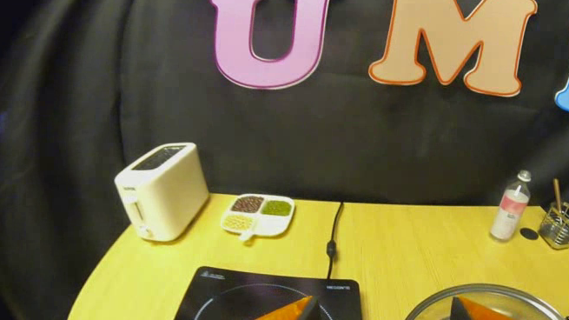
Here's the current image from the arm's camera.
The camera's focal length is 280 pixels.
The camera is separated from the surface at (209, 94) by 616 mm.
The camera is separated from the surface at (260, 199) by 650 mm.
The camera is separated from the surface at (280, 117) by 597 mm.
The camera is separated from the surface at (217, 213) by 638 mm.
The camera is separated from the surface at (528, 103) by 428 mm.
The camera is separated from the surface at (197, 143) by 677 mm.
